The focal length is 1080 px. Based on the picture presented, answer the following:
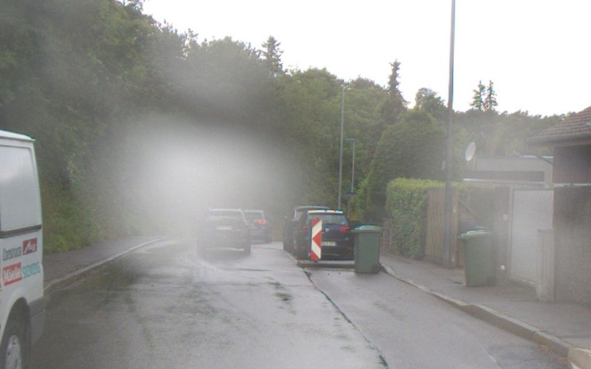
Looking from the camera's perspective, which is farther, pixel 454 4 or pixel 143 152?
pixel 143 152

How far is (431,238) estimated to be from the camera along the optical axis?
29.3m

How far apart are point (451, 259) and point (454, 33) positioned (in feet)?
17.3

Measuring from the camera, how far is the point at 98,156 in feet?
139

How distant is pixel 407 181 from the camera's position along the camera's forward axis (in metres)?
32.9

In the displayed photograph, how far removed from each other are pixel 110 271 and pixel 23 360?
54.3 ft

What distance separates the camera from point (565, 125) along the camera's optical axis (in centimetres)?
4201

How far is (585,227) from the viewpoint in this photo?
54.0 feet

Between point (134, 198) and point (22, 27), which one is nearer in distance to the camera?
point (22, 27)

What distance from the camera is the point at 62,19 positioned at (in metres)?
24.4

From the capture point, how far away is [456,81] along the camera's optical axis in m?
26.3

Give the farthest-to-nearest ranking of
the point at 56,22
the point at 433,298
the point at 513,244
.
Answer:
the point at 56,22 > the point at 513,244 > the point at 433,298

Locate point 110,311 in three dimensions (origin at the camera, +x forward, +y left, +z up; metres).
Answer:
(15.66, 2.66, -1.75)

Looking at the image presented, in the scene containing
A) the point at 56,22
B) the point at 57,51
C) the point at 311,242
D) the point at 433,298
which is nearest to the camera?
the point at 433,298

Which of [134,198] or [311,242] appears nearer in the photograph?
[311,242]

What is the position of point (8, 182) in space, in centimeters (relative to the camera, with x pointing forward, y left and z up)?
(775, 204, 1)

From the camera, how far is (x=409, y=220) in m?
31.4

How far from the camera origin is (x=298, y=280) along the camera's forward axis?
22.6 meters

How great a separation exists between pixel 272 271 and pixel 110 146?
1877 cm

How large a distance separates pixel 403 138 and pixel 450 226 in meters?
12.0

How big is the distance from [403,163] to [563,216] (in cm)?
2024

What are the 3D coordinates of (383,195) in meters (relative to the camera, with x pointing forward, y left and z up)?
(38.52, -3.13, -0.38)

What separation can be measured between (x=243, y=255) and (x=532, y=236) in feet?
31.4
